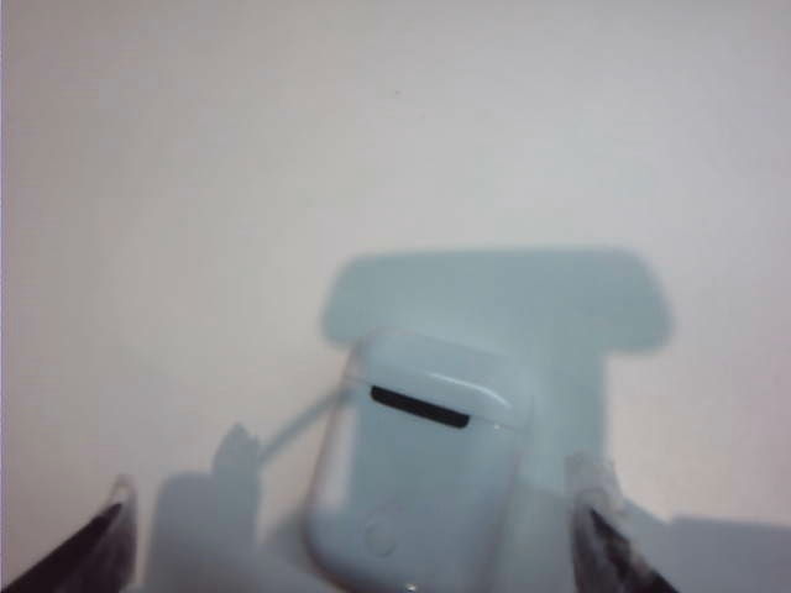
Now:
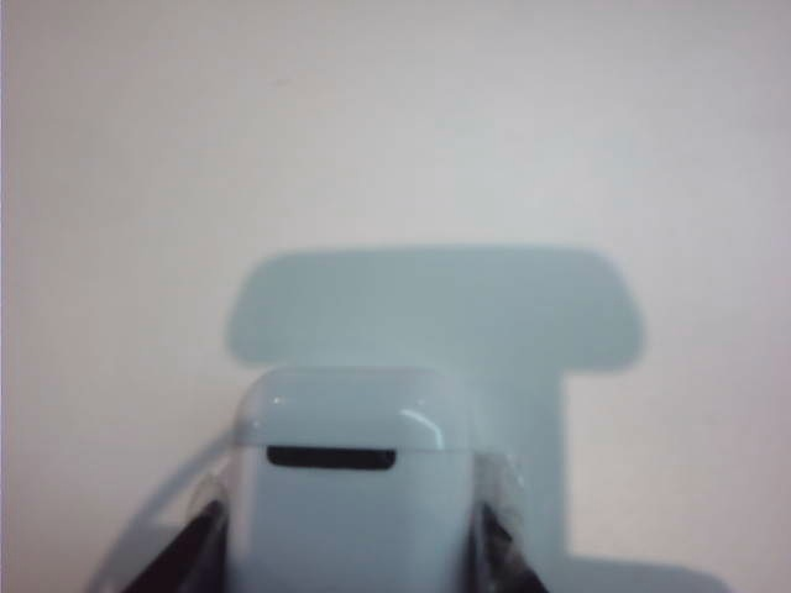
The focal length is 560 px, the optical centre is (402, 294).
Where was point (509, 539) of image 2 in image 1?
on the gripper
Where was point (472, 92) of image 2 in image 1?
[574, 111]
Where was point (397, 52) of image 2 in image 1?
[508, 77]
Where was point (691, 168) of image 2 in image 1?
[767, 181]
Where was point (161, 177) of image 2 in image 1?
[306, 180]
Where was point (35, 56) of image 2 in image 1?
[199, 76]
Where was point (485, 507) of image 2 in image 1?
on the gripper
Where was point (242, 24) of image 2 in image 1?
[375, 52]
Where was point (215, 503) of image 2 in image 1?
on the gripper
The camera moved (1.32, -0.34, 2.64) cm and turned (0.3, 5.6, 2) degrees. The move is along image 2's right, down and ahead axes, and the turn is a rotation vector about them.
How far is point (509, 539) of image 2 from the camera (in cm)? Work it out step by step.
In image 1: it moves with the camera, so can't triangulate
Estimated depth ≈ 8.6 cm
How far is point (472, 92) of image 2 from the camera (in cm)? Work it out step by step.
In image 1: (574, 111)
Lens distortion: small
Without the rotation = (574, 111) rotated by (-0.3, -5.6, -2) degrees = (509, 114)
Disparity in x = 509 − 472 = 37 px
Pixels from centre = 509 − 402 = 107 px
Depth = (focal length × move right − pixels from centre × move ahead) / disparity = (560 × 1.32 − 107 × 2.64) / 37 = (739.2 − 282.48) / 37 = 456.72 / 37 = 12.3 cm
